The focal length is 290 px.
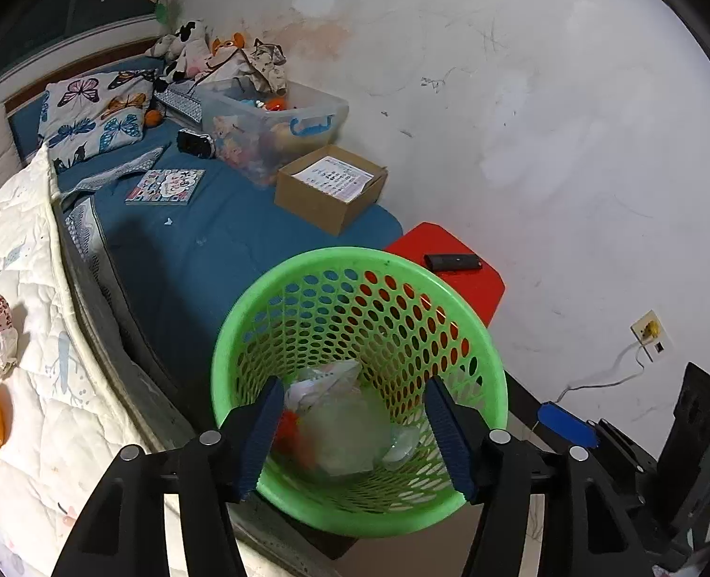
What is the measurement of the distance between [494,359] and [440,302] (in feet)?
0.29

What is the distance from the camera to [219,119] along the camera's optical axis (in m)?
0.69

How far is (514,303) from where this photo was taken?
760 millimetres

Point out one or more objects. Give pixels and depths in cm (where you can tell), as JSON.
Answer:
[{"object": "pillow", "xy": [98, 115]}, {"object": "blue sheet", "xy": [202, 251], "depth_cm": 58.0}, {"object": "cardboard box", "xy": [329, 188]}, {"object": "green basket", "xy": [360, 393]}]

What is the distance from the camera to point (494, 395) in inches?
9.78

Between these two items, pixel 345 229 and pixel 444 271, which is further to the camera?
pixel 345 229

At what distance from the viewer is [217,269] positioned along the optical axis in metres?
0.57

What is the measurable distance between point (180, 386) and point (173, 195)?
52.9 cm

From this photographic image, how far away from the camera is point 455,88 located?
56.5 cm

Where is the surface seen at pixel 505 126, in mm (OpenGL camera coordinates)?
(356, 394, -546)

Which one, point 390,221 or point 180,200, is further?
point 390,221

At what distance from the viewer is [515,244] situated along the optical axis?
68.3 cm

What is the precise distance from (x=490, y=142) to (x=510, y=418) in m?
0.97

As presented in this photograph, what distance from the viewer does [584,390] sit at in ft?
2.28

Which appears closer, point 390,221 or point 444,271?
point 444,271

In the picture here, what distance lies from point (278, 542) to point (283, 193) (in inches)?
27.98

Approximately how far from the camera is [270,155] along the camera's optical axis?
0.71 meters

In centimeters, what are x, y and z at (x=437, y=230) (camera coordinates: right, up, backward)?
(20.7, 14.8, -70.5)
